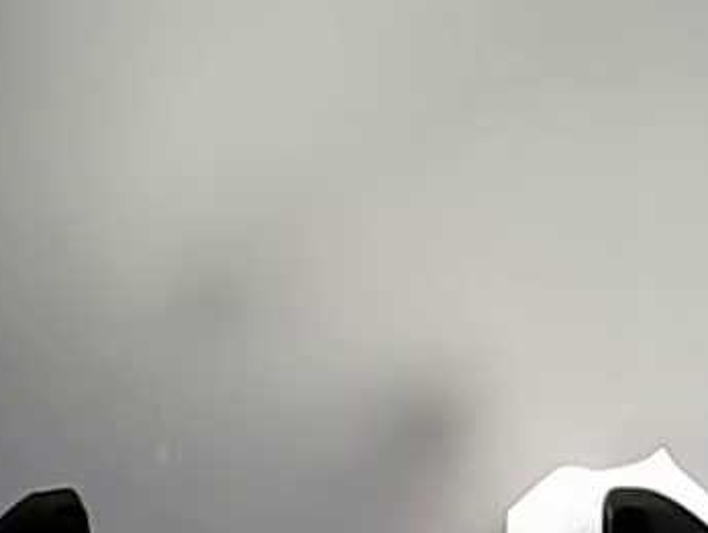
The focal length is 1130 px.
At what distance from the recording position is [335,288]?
0.15 meters

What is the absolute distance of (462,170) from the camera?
151mm

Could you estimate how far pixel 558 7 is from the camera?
15.7 cm

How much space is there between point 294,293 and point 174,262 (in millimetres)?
16

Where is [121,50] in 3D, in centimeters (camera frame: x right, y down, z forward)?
(-3.2, -2.9, 14.7)

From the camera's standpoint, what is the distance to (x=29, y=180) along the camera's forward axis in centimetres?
14.3

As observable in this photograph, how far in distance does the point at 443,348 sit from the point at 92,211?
0.163 feet

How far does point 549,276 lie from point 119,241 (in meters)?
0.06

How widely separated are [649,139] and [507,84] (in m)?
0.02

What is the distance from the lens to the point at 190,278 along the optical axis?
0.471 feet

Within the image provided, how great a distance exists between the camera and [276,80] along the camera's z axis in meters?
0.15

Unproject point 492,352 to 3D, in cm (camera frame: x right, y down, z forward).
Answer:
(1.8, 1.1, 14.7)

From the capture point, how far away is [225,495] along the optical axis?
14.0 centimetres

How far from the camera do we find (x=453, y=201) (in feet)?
0.49

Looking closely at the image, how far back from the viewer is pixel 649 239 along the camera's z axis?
153mm

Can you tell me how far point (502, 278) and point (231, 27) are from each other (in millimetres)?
50

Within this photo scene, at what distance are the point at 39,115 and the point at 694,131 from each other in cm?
9.3

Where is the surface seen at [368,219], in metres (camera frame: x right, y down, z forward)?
(0.002, -0.006, 0.148)
